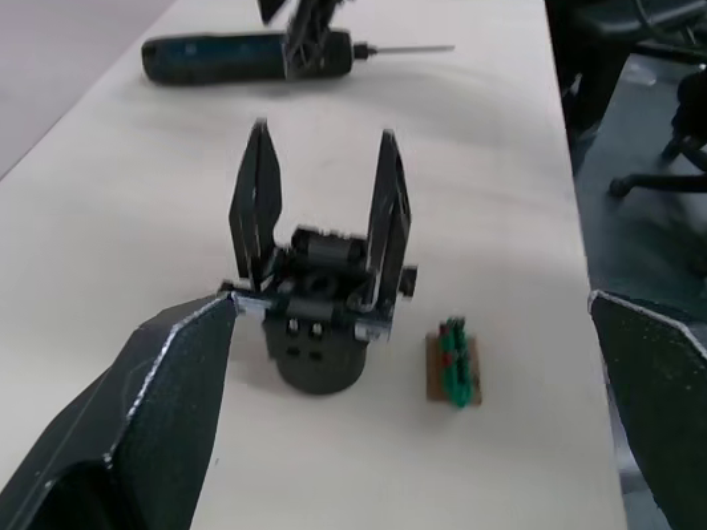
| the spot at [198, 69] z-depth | 40.8 centimetres |
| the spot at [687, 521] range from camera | 7.0 centimetres |
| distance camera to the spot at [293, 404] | 25.7 centimetres |
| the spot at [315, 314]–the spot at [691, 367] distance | 15.9 centimetres |
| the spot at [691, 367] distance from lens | 6.9 centimetres |
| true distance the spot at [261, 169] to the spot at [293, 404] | 12.2 centimetres |
